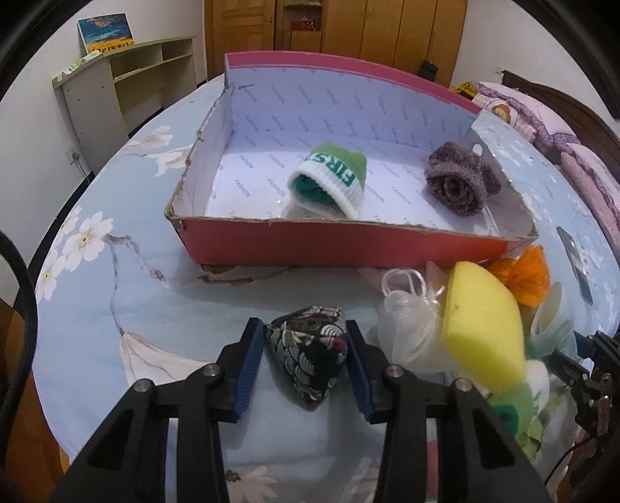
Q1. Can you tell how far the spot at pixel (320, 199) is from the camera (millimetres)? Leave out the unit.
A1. 165

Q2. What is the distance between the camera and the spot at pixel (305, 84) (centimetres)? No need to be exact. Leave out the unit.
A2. 18

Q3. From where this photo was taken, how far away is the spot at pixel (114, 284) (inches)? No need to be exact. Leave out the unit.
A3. 5

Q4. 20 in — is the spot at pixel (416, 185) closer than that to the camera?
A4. Yes

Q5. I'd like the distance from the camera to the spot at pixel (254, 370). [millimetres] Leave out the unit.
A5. 93

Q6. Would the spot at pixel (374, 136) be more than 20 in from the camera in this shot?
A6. No

